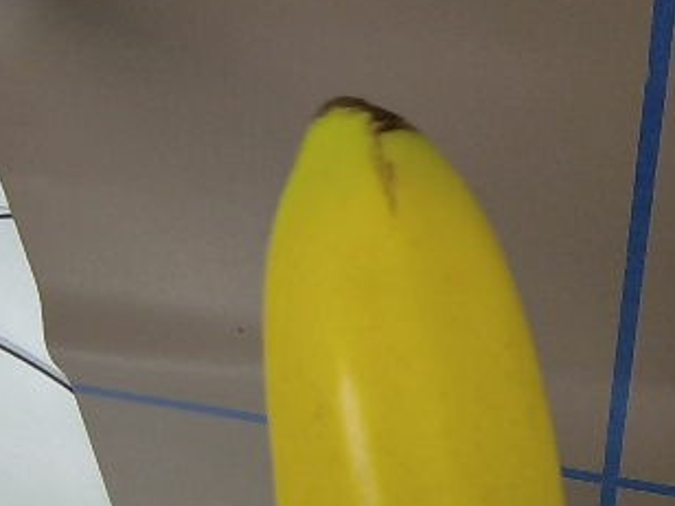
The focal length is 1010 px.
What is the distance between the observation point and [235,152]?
585 millimetres

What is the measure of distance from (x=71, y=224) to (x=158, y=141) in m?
0.106

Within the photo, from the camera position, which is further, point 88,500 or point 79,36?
point 88,500

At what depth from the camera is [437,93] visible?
0.521m

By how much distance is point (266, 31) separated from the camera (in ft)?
1.730

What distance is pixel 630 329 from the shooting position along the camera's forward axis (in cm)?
58.3

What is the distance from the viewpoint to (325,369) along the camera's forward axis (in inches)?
5.67

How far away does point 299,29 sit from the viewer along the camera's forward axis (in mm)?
521

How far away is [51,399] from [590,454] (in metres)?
0.550

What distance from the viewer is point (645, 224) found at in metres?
0.535

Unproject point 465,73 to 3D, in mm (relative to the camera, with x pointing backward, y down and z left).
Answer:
(-509, -91, -65)

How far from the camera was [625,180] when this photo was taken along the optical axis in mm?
522

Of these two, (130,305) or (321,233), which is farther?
(130,305)

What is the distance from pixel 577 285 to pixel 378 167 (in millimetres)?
442

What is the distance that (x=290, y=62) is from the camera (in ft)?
1.755

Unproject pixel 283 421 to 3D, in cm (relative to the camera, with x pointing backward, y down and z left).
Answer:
(-15.2, 2.5, 0.8)

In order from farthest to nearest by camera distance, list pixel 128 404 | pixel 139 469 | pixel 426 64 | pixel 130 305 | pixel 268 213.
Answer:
pixel 139 469 → pixel 128 404 → pixel 130 305 → pixel 268 213 → pixel 426 64

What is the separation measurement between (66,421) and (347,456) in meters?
0.916

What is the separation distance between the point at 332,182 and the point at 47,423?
0.926m

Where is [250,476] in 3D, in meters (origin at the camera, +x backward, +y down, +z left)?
(-0.781, 0.170, 0.066)

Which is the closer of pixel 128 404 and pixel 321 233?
pixel 321 233

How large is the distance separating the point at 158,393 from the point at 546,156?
1.186 ft

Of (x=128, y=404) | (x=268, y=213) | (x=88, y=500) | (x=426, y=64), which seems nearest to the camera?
(x=426, y=64)
